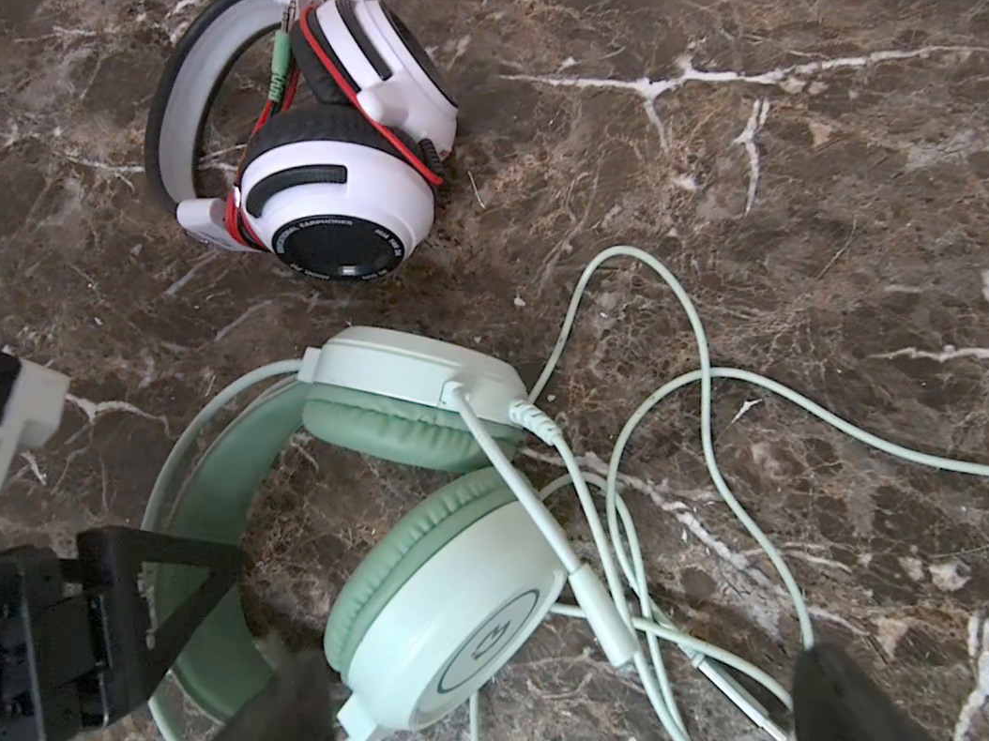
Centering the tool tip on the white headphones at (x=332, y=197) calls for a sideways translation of 4.3 in to the left.
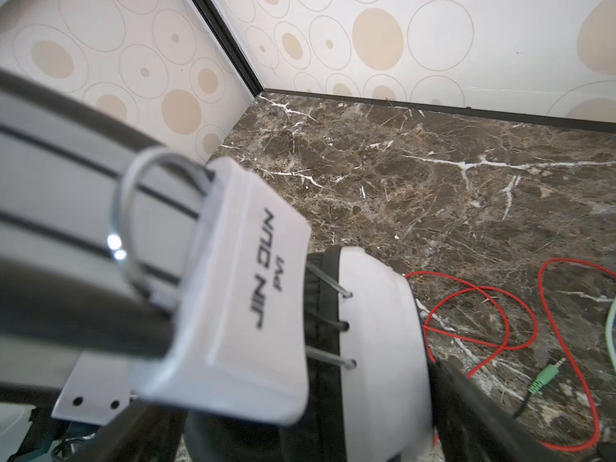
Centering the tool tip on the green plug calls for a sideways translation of 9.6 in to the right.
